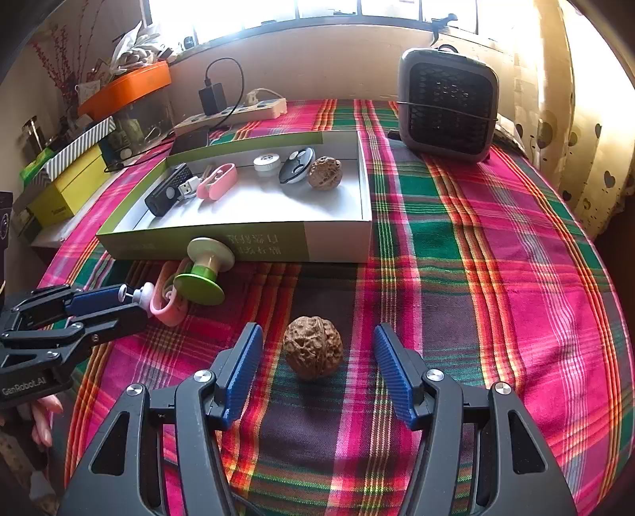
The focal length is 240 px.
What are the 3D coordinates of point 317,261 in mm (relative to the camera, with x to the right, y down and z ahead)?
(1, -3, 157)

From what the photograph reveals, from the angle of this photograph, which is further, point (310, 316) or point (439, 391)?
point (310, 316)

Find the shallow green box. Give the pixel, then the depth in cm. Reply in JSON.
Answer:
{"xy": [159, 242], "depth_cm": 15.7}

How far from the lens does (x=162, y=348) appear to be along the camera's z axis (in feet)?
0.419

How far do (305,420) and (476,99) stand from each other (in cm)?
31.1

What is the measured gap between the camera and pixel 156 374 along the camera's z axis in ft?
0.383

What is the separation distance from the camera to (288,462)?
0.283 feet

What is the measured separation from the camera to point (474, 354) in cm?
10.8

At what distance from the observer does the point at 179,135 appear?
431mm

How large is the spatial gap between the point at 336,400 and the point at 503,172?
32.1 cm

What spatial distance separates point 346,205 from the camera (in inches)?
7.58

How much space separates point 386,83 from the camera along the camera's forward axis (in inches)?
16.96

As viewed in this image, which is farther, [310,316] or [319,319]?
[310,316]

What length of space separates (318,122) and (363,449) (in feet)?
1.354

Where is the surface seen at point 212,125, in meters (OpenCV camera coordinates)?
(-0.212, -0.288, 0.407)

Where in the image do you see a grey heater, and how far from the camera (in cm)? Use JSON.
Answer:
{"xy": [449, 103], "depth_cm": 18.8}

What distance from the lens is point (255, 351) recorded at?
10.3 cm

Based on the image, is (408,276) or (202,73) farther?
(202,73)

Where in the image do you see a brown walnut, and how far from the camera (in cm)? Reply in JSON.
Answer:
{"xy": [314, 347], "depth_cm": 10.2}

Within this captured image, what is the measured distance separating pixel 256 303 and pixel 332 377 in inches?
2.52
